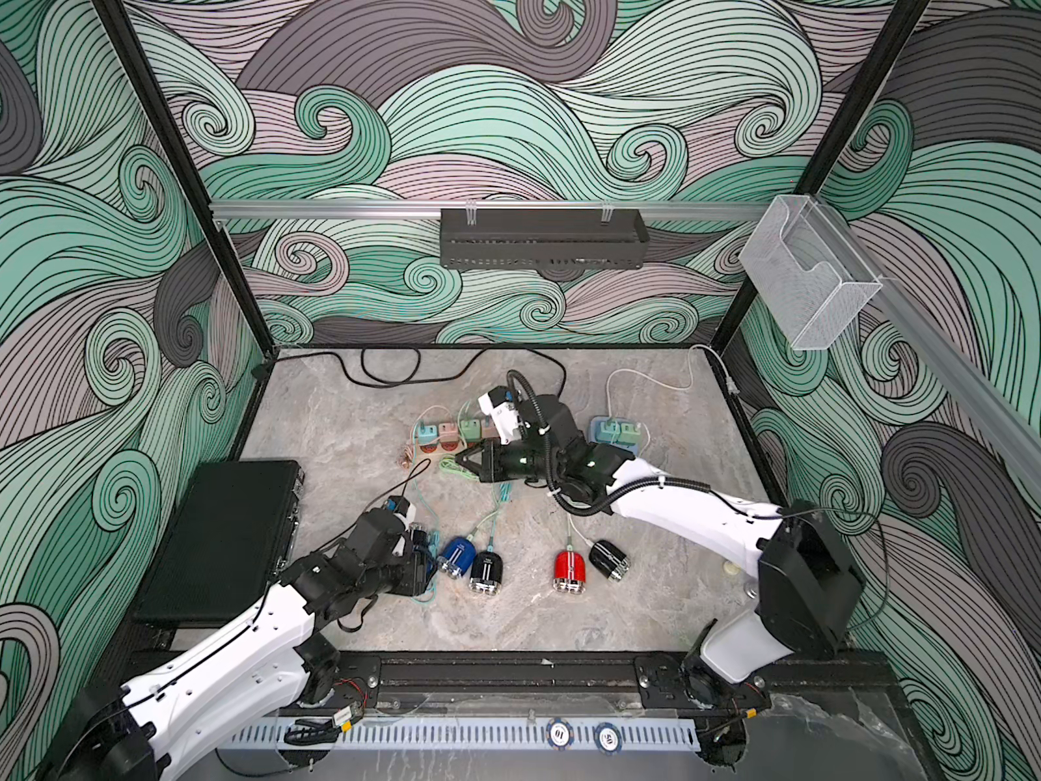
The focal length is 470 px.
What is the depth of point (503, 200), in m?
0.971
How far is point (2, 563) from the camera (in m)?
0.572
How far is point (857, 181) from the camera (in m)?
0.834
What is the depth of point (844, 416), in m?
0.865
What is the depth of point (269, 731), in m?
0.713
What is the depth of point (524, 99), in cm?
83.0
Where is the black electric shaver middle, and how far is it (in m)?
(487, 573), 0.835 m
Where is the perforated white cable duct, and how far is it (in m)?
(520, 733), 0.713 m
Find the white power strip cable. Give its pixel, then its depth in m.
(734, 388), 1.188 m
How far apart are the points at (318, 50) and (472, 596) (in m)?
0.960
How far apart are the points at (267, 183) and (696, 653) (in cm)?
110.2
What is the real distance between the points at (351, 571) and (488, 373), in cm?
65.9
